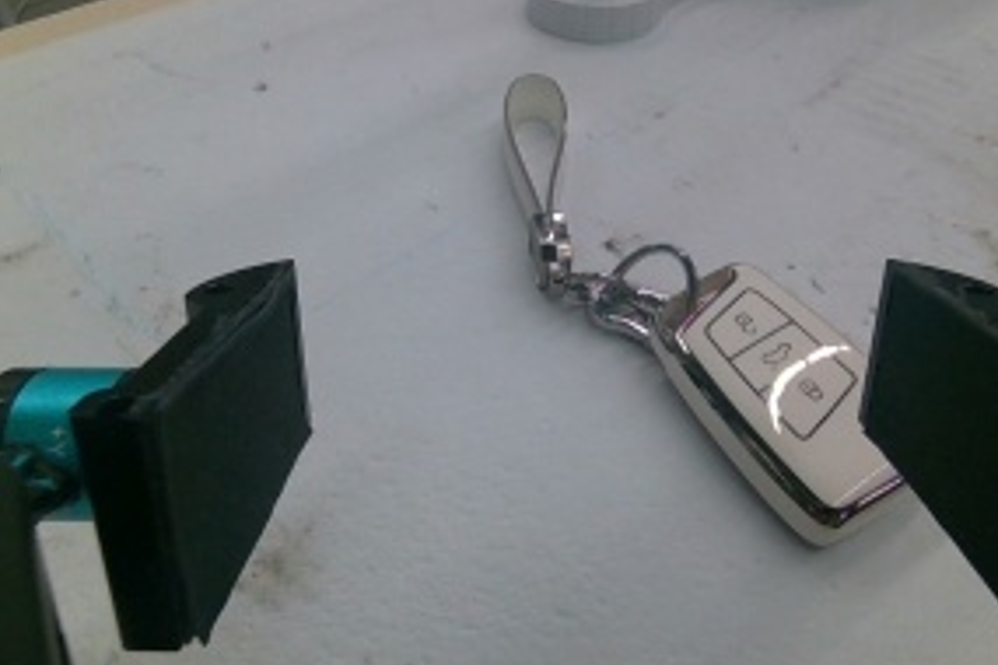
### What size is the key fob along its longest edge? Use centimetres. Leave out the unit.
6.3

